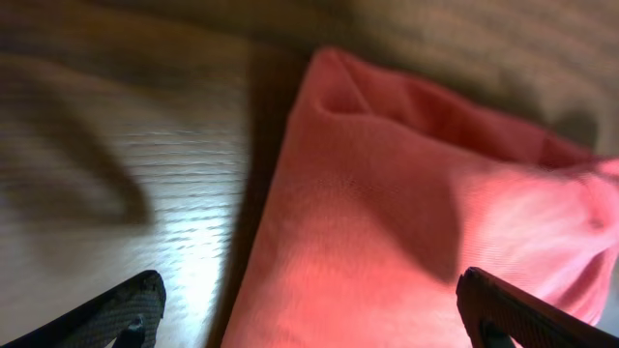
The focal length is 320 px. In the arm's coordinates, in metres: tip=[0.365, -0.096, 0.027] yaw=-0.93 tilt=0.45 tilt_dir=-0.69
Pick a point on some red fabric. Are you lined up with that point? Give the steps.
Red fabric: pixel (427, 188)
Spot straight below the gripper: (287, 254)
Error right in the image ≈ 0.051 m
Error up in the image ≈ 0.020 m
Image right, in the arm's axes = (cos(yaw), sin(yaw)) = (cos(-0.93), sin(-0.93)) = (0.598, -0.802)
Image up, in the arm's axes = (-sin(yaw), cos(yaw)) = (0.802, 0.598)
Move = error right * image right + error up * image up = 0.051 * (0.598, -0.802) + 0.020 * (0.802, 0.598) = (0.047, -0.029) m
Target = tip + move = (0.365, -0.096) + (0.047, -0.029) = (0.412, -0.125) m
Distance to move = sqrt(0.047^2 + (-0.029)^2) = 0.055 m
Lined up (within 0.02 m)? 0.055 >= 0.02, so no
